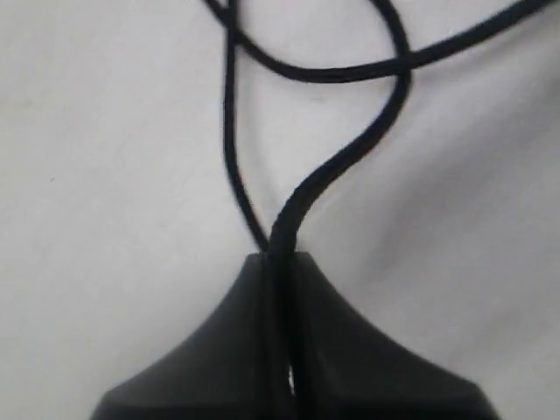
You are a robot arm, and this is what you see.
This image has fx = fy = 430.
Find the distance between pixel [361, 121] and the camera. Use a full sentence. By my estimate, pixel [361, 121] is 0.198 m from the camera.
How long would a straight line from pixel [164, 297] to pixel [456, 162] be? Use a full sentence. The 3D distance between pixel [164, 297] and pixel [456, 162] comes to 0.166 m.
Report the depth value at pixel [198, 70]. Use a full sentence. From the lens, pixel [198, 70] is about 0.218 m away.
Tell me the distance from the viewpoint to pixel [426, 307]. Use a full sentence. The range from the camera to pixel [426, 307] is 0.199 m.
Depth of pixel [456, 162] from the viewer? Use a full sentence. Pixel [456, 162] has a depth from the camera of 0.188 m.
Is the gap between the camera and pixel [164, 297] smaller than 0.3 m? (Y/N) Y
